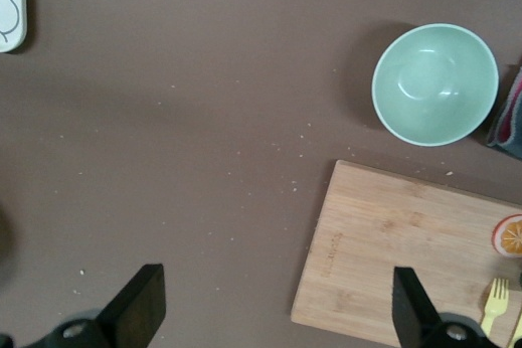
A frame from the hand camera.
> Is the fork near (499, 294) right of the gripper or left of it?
right
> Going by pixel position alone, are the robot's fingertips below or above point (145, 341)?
Above.
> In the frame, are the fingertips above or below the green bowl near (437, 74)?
Below.
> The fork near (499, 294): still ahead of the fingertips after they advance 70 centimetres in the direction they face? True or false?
False.
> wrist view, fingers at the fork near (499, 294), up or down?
down
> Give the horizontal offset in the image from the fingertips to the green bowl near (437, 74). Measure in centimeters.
14.7 right
